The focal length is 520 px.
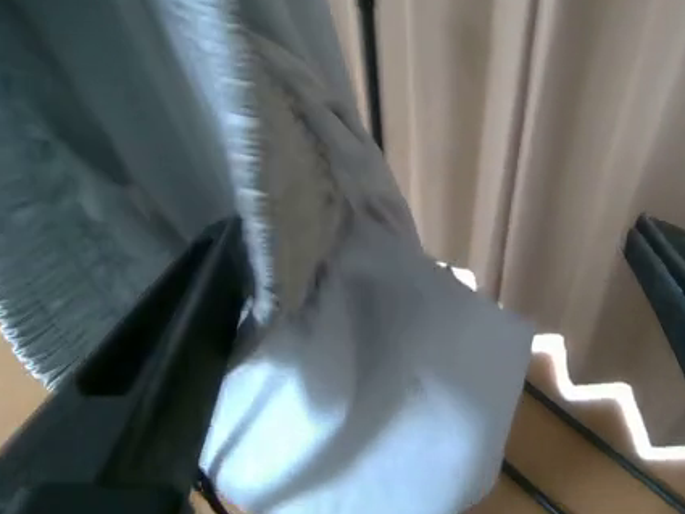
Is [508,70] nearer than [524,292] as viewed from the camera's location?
Yes

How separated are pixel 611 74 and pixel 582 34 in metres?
0.060

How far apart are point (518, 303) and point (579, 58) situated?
23.24 inches

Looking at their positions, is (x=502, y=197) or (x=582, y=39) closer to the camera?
(x=582, y=39)

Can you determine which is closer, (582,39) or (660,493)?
(582,39)

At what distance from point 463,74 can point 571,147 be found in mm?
189

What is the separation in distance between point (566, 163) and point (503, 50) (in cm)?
18.8

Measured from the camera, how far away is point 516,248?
3.179 ft

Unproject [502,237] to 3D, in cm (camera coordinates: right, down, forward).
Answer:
(31.0, -3.7, 98.1)

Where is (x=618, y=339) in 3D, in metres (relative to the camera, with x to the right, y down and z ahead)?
(0.515, 0.154, 0.920)

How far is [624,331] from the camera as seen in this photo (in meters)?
0.894

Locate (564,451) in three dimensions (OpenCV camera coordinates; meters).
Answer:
(0.436, 0.383, 0.975)

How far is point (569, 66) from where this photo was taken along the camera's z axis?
2.078 ft

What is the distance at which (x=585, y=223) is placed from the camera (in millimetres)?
794

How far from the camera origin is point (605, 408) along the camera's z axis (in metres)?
1.001

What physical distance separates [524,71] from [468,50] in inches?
3.34

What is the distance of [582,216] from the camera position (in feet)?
2.579

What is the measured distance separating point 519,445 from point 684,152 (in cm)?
65.4

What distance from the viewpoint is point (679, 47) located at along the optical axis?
20.70 inches

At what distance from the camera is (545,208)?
2.741ft

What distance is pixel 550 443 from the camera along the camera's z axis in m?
0.989
